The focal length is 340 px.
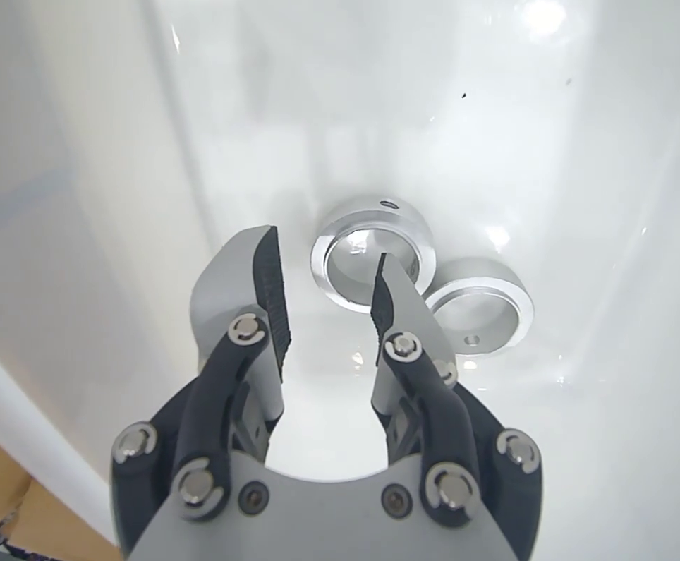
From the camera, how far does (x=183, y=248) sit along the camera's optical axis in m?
0.151

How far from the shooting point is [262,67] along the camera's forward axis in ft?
0.352

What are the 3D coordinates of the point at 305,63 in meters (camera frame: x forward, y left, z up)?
(0.106, 0.011, 0.071)

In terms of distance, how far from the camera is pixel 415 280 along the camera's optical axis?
0.437 feet

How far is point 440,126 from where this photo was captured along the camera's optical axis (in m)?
0.115

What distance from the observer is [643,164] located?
0.381 ft

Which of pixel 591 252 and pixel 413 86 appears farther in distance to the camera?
pixel 591 252

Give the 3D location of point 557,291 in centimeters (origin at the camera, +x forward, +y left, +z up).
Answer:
(15.0, -9.5, -0.5)

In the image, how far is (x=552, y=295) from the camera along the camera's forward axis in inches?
5.96

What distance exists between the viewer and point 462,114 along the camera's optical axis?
4.42 inches

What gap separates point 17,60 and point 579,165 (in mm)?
201

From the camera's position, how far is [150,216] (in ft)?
0.468

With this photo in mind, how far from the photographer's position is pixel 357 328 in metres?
0.171

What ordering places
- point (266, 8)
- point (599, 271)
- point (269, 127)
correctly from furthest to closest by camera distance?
1. point (599, 271)
2. point (269, 127)
3. point (266, 8)

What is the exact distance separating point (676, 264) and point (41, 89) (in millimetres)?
259

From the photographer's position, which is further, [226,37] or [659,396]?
[659,396]

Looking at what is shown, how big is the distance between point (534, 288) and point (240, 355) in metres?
0.129

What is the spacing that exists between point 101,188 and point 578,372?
0.245m

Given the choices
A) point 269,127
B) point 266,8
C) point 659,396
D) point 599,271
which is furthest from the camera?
point 659,396

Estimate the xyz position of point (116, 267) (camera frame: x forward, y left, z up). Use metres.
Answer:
(0.156, 0.108, 0.006)

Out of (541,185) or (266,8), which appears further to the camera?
(541,185)

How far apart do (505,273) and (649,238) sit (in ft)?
0.185

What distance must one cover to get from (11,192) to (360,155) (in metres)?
0.125
